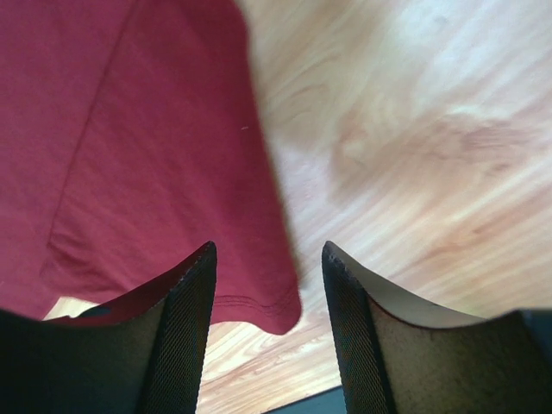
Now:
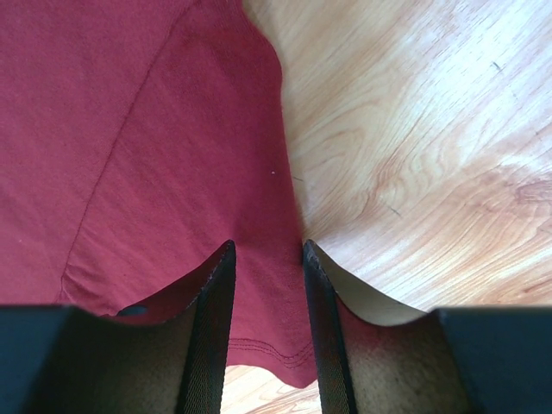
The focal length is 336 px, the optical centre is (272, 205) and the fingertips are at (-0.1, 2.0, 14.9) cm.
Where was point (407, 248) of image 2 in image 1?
[371, 198]
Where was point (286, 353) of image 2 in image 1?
[266, 303]
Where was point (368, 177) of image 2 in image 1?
[333, 130]
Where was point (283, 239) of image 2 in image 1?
[256, 193]
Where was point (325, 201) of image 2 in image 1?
[296, 156]
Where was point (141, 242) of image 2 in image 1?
[123, 207]
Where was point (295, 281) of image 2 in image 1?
[269, 232]
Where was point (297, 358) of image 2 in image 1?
[276, 307]
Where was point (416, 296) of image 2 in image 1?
[381, 243]
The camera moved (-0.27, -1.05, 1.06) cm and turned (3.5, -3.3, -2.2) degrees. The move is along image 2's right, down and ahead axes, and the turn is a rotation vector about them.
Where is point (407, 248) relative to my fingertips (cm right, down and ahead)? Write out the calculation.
Same point in image 1: (371, 198)
Lens distortion: small
Corrected for the turn = (371, 198) rotated by (-3.5, 3.3, 2.2) degrees = (392, 223)
Shift in y = 223 - 248 = -25 px
Pixels from centre = 223 - 205 = 18 px
Depth = (focal length × move down - pixels from centre × move ahead) / shift = (336 × (-1.05) - 18 × 1.06) / (-25) = (-352.8 - 19.08) / (-25) = -371.88 / (-25) = 14.9 cm
Right of the camera = (x - centre x) × depth / focal length = (407 - 272) × 14.9 / 336 = 6.0 cm
Down from the camera = (y - centre y) × depth / focal length = (248 - 205) × 14.9 / 336 = 1.9 cm
From the fingertips = (right, down, depth) - fingertips = (6.0, 1.9, 14.9) - (-0.1, 2.0, 14.9) = (6.1, -0.1, 0.0) cm
Between the fingers? no
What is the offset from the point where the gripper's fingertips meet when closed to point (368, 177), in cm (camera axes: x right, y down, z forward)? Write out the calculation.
Same point in image 1: (333, 130)
Lens distortion: small
Corrected for the turn = (333, 130) rotated by (-3.5, 3.3, 2.2) degrees = (355, 153)
Shift in y = 153 - 177 = -24 px
Pixels from centre = 153 - 205 = -52 px
Depth = (focal length × move down - pixels from centre × move ahead) / shift = (336 × (-1.05) - (-52) × 1.06) / (-24) = (-352.8 - (-55.12)) / (-24) = -297.68 / (-24) = 12.4 cm
Right of the camera = (x - centre x) × depth / focal length = (368 - 272) × 12.4 / 336 = 3.5 cm
Down from the camera = (y - centre y) × depth / focal length = (177 - 205) × 12.4 / 336 = -1.0 cm
From the fingertips = (right, down, depth) - fingertips = (3.5, -1.0, 12.4) - (-0.1, 2.0, 14.9) = (3.6, -3.0, -2.5) cm
Between the fingers? no
